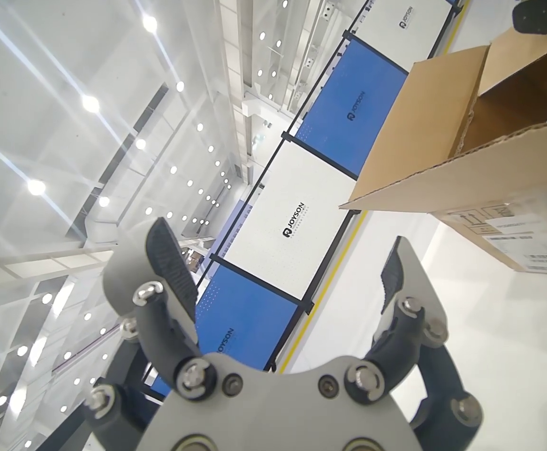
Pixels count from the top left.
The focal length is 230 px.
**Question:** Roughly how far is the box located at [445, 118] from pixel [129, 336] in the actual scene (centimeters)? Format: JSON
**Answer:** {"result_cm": 41.4}

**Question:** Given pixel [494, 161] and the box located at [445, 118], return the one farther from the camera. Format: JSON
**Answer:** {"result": "box located at [445, 118]"}

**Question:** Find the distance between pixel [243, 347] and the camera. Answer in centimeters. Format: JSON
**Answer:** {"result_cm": 234.8}

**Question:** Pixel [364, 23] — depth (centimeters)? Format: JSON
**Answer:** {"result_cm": 247.2}

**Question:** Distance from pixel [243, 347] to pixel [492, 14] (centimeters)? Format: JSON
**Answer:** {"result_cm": 409.4}

